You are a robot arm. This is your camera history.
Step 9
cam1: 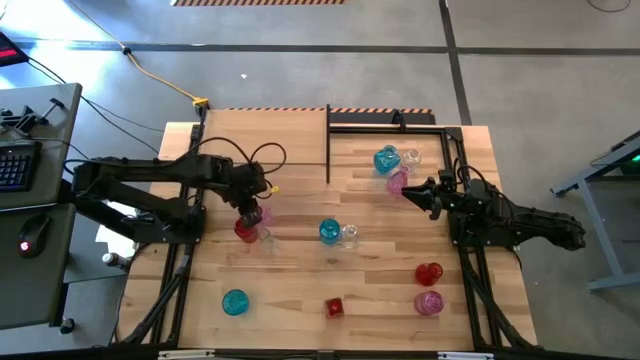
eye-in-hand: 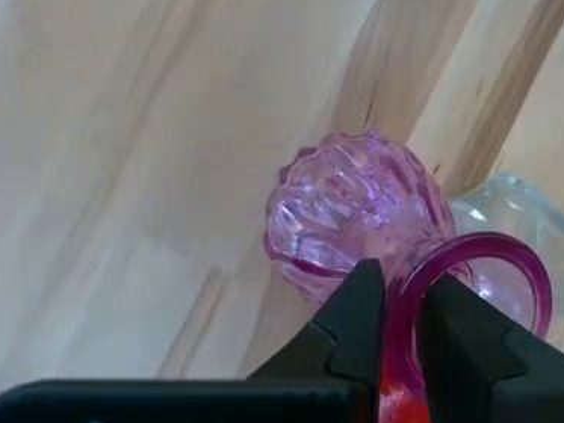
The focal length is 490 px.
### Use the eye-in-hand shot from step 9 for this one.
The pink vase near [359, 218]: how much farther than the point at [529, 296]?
about 32 mm

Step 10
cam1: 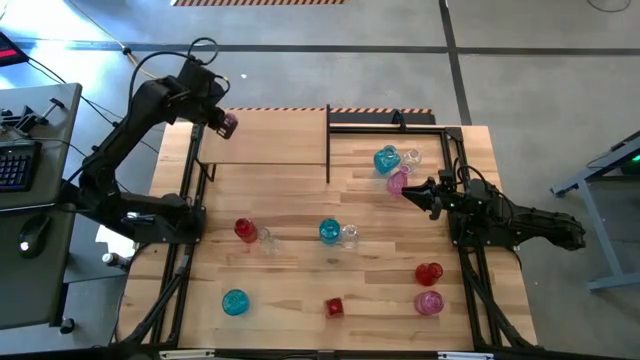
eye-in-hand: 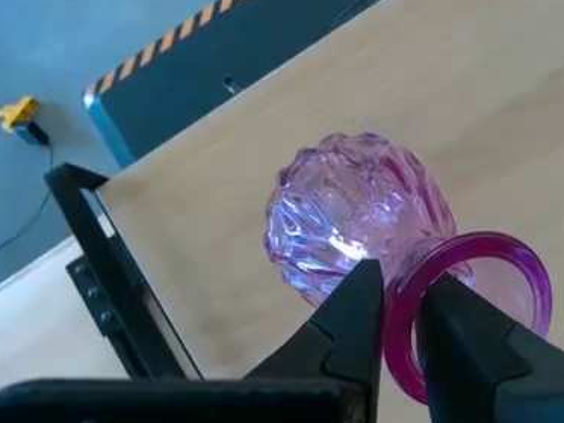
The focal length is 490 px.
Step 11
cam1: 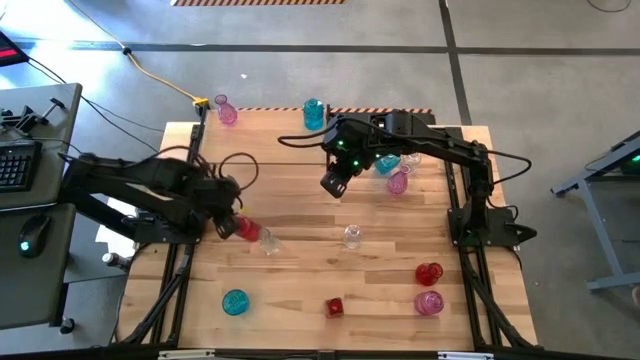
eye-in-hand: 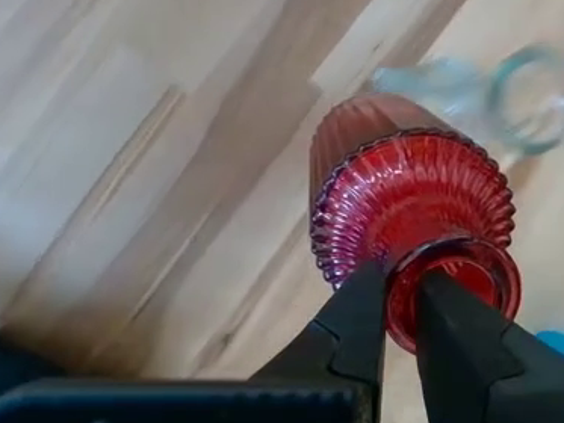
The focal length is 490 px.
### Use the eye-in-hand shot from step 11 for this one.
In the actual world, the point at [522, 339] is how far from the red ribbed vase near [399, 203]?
about 55 mm

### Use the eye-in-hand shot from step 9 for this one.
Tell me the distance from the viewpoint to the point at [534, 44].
about 225 mm

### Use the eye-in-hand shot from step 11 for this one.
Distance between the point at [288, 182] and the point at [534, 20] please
about 182 mm

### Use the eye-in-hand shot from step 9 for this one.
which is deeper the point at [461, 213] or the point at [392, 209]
the point at [461, 213]

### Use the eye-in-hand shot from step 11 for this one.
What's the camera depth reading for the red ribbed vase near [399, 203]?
about 117 mm

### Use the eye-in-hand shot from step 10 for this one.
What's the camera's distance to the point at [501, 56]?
about 214 mm

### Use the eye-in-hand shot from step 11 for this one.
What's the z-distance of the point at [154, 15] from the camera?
about 264 mm

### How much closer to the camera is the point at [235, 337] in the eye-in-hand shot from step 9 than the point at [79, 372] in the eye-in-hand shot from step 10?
155 mm

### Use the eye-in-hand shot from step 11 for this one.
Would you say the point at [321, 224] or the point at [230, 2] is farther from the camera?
the point at [230, 2]

